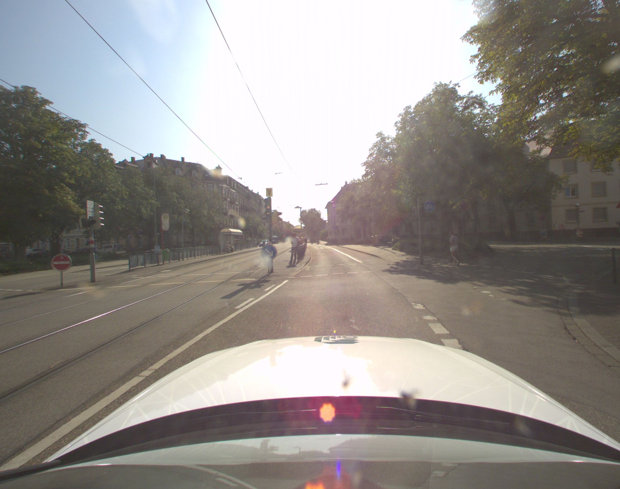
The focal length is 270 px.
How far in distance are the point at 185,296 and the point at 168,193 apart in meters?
33.6

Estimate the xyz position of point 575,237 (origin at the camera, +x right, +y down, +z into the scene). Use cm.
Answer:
(3009, -72, 2753)

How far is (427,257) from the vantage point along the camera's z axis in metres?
16.4

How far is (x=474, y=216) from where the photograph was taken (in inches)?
1738

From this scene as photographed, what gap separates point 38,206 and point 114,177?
7.37m

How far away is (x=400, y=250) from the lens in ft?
71.5

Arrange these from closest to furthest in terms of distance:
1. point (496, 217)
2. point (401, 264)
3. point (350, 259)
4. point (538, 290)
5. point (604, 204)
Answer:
point (538, 290), point (401, 264), point (350, 259), point (604, 204), point (496, 217)

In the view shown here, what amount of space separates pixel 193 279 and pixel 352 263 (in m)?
8.48

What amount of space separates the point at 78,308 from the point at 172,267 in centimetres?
1014

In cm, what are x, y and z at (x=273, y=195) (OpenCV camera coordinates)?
(-162, -223, 1228)

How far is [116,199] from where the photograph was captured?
87.8 feet

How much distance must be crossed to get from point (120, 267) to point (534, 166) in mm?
41742

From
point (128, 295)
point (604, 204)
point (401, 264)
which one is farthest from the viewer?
point (604, 204)

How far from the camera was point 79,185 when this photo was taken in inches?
983

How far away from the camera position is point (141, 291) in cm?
935

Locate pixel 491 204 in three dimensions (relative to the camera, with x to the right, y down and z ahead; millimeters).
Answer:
(29949, -6545, 40922)

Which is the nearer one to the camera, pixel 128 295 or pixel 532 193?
pixel 128 295

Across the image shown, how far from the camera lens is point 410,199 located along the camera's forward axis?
19.7 m

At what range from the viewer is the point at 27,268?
19170 millimetres

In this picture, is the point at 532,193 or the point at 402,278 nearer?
the point at 402,278

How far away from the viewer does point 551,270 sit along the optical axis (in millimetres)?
8960

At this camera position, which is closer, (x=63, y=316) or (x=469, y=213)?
(x=63, y=316)

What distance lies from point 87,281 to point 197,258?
12491mm
